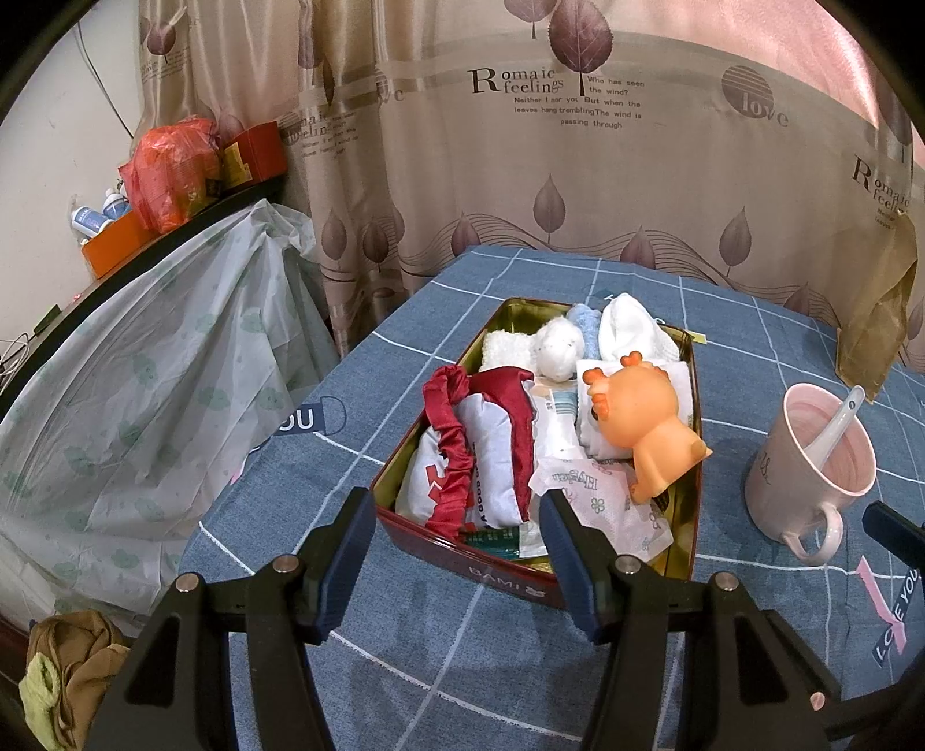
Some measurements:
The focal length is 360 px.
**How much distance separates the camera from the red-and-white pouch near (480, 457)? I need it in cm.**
18.5 centimetres

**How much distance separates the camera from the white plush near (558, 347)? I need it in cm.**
23.5 centimetres

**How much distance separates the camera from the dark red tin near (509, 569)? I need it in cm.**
14.9 centimetres

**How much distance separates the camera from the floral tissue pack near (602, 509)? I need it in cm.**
16.1 centimetres

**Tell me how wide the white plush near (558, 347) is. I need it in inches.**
1.4 inches

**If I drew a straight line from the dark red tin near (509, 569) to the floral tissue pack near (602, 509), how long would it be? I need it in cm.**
5.5 centimetres

